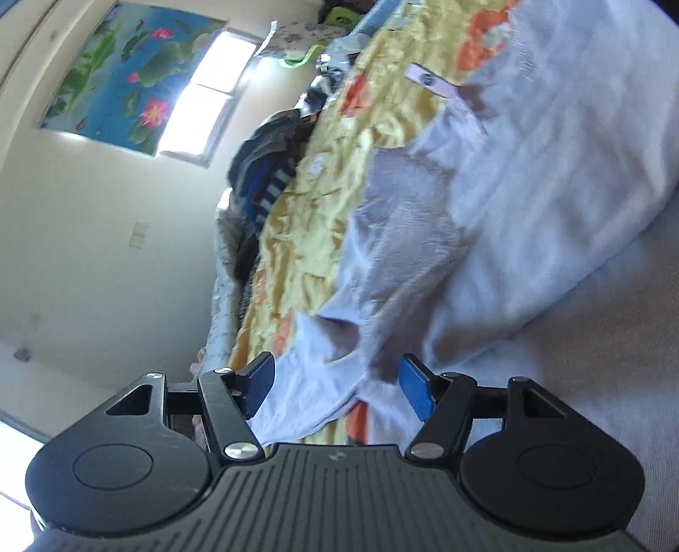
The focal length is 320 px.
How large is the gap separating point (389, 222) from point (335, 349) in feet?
0.358

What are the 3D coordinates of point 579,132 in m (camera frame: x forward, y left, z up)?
(0.096, -0.108, 0.067)

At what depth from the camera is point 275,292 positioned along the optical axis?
1.694 feet

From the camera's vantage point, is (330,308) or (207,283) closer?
(330,308)

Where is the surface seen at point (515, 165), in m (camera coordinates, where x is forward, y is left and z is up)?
(0.131, -0.090, 0.059)

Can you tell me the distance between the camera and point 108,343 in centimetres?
181.5

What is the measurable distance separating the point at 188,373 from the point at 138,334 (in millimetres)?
461

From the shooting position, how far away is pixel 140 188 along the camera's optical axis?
1778 mm

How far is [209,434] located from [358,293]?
0.163 m

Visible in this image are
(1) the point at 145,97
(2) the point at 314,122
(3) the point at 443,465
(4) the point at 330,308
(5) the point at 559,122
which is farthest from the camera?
(1) the point at 145,97

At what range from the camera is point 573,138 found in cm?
9.9

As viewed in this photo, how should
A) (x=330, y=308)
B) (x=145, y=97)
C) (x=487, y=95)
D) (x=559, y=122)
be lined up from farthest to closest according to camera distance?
(x=145, y=97) > (x=330, y=308) > (x=487, y=95) > (x=559, y=122)

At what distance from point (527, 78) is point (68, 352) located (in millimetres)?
2668

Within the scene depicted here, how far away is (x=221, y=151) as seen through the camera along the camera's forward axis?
1.939 meters

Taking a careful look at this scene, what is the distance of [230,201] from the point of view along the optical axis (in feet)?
3.882

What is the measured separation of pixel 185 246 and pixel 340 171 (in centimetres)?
184.7

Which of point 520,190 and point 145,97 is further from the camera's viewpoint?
point 145,97

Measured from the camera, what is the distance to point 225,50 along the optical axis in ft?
5.938

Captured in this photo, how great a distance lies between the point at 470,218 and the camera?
15.8 centimetres

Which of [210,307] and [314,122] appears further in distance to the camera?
[210,307]

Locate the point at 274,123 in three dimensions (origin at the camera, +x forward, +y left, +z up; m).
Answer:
(0.693, 0.147, 0.392)

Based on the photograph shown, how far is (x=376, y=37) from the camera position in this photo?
0.459m

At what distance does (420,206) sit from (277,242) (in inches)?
16.86
